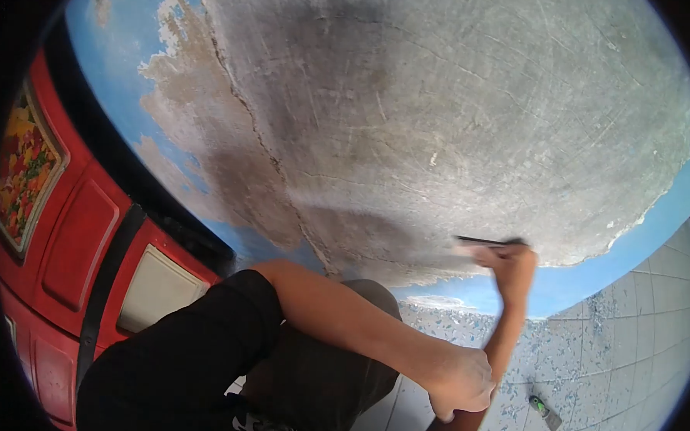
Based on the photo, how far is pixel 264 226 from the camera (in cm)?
48.0

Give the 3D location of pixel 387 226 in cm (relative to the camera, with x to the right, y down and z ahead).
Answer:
(6.1, 1.5, 33.7)

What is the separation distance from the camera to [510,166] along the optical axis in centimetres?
17.8

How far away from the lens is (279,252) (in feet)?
1.921

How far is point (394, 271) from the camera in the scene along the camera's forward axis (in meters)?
0.475

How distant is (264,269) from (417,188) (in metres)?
0.195

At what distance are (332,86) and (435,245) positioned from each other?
269 millimetres

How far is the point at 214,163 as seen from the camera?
0.333m

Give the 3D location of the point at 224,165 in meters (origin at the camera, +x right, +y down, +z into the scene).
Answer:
(-0.187, -0.078, 0.329)

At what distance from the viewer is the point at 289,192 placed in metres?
0.342

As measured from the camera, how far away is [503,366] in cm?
21.2

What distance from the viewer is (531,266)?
24.1 cm

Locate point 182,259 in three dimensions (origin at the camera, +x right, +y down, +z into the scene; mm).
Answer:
(-445, 115, 530)

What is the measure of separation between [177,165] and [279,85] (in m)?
0.323

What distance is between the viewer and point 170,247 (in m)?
0.515

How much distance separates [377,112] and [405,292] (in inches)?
19.37

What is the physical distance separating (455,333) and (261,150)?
62.9 cm

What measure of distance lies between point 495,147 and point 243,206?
421 millimetres
